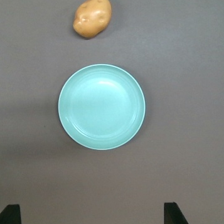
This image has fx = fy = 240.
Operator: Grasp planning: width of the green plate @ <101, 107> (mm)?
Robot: 200 millimeters
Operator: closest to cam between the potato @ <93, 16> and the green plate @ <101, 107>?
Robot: the potato
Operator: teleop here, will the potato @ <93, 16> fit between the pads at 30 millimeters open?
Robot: no
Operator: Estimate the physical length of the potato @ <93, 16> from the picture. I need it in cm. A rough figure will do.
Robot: 9 centimeters
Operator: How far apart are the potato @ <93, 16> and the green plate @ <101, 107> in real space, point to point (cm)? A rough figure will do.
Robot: 20 centimeters
